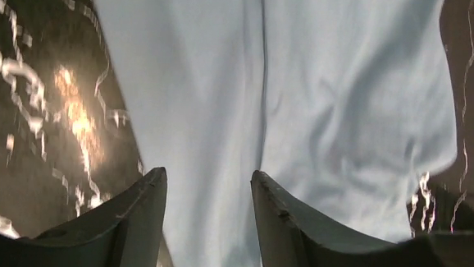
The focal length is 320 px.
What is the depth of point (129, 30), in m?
0.197
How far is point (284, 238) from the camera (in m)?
0.087
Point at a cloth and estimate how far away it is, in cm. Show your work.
Location: (297, 67)
Endpoints: (135, 135), (455, 135)
Size in the image = 455 - 135 = 320 px
Actual size: about 22.8 cm
Depth = focal length * actual size / size in the image = 320 * 22.8 / 320 = 22.8 cm
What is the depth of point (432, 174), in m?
0.294
